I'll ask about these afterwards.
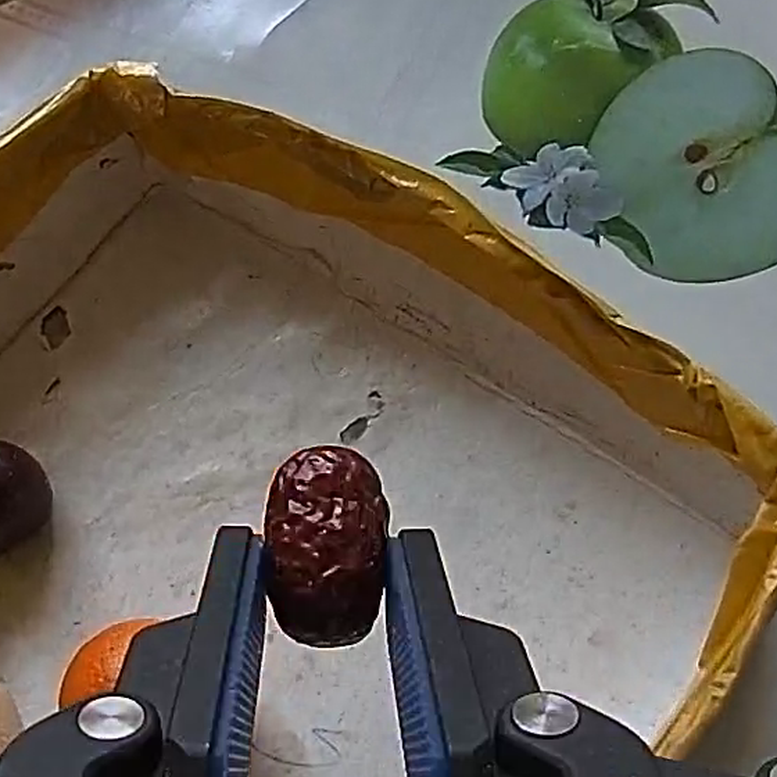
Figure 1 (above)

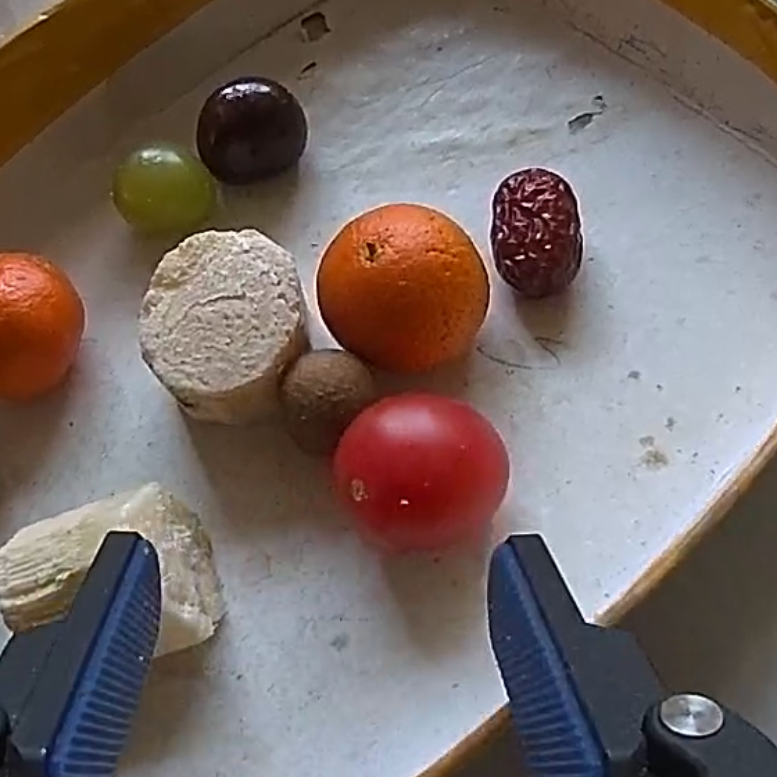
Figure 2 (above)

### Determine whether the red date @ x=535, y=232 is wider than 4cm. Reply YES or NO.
NO

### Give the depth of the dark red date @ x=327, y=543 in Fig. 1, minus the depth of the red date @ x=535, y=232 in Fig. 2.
-5.9cm

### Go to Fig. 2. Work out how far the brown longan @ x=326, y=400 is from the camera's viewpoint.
approximately 16.6cm

